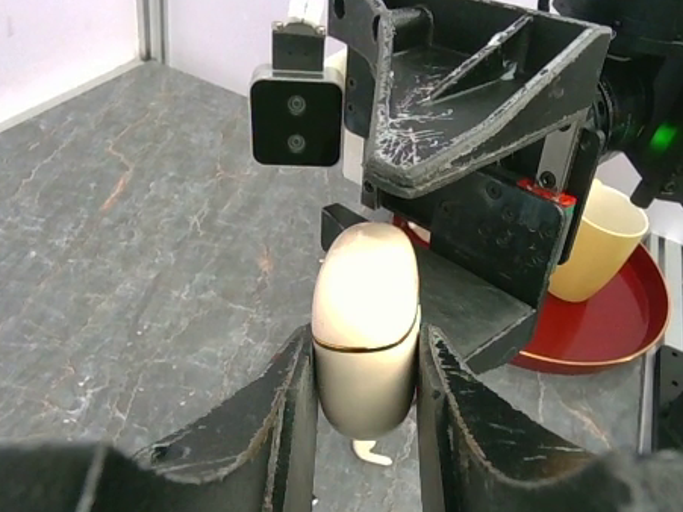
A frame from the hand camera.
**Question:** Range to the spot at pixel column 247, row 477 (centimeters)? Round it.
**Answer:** The spot at pixel column 247, row 477 sits about 6 cm away.

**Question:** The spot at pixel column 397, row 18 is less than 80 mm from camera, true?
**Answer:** no

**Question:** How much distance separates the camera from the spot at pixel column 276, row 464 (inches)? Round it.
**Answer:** 3 in or so.

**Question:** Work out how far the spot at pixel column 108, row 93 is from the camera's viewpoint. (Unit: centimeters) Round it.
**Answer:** Looks like 75 cm.

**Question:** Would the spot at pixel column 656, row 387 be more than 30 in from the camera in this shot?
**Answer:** no

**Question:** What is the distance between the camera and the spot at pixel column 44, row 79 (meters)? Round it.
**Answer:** 0.73 m or so.

